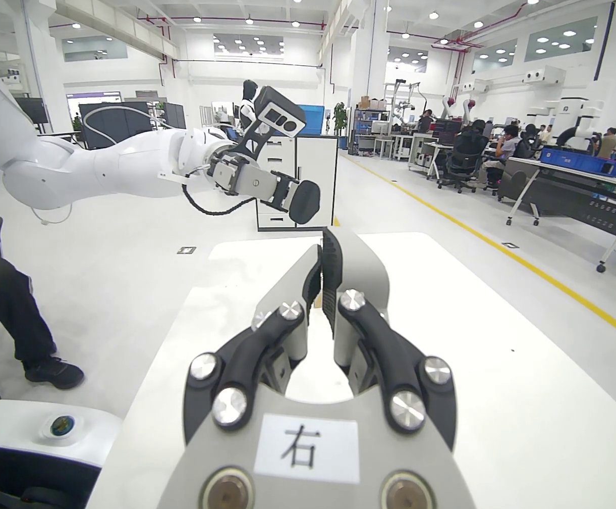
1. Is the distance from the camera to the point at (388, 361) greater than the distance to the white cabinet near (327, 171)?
No.
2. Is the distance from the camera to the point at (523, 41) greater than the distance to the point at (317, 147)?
Yes.
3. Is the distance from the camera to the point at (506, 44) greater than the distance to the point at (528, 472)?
Yes.
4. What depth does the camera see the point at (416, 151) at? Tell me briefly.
Estimated at 15.1 ft.
